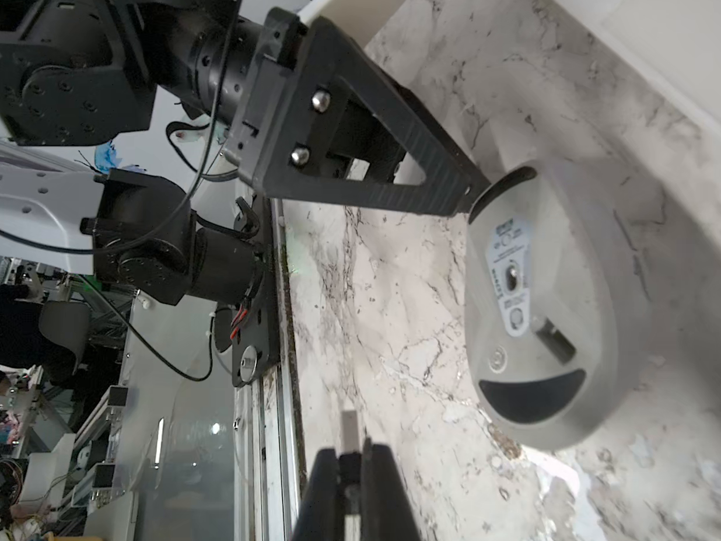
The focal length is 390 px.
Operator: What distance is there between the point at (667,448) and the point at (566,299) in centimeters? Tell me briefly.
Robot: Somewhere around 6.1cm.
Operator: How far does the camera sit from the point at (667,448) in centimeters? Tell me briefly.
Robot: It's 14.2cm away.
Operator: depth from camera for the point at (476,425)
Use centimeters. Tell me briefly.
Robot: 19.5cm or so.
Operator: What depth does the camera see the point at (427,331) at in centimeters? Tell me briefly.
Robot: It's roughly 23.0cm from the lens.
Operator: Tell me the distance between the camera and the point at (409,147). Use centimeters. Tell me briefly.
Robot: That's 15.3cm.
